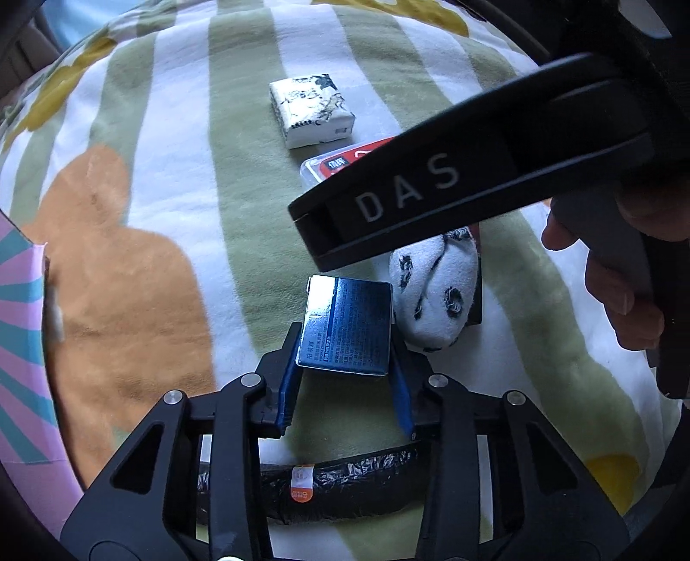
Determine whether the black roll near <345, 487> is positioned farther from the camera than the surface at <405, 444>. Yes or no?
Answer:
No
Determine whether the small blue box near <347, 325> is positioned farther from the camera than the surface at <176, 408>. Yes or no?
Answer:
Yes
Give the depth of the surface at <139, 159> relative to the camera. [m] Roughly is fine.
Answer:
Close to 0.15 m.
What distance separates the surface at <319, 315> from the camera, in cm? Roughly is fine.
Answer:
The surface at <319, 315> sits about 10 cm away.
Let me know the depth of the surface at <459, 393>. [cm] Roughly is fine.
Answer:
Somewhere near 7 cm.
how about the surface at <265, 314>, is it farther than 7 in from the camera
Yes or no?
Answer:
No
